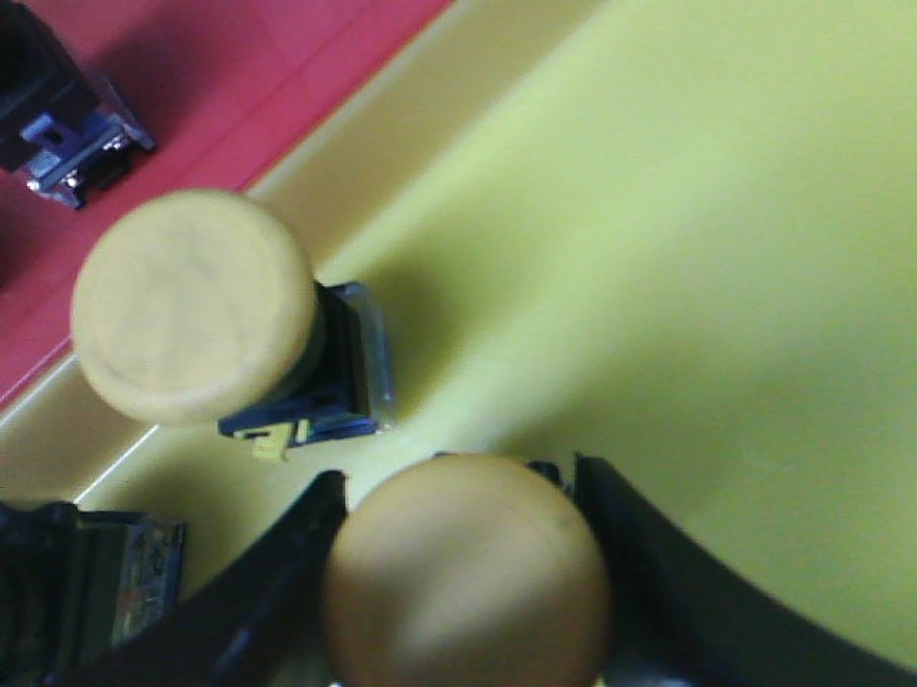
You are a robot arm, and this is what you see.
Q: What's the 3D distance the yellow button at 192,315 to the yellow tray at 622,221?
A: ~11.3 centimeters
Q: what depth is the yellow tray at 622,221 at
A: ~18.0 centimeters
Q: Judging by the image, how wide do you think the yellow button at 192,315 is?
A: ~3.8 centimeters
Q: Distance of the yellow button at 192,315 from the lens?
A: ~10.6 centimeters
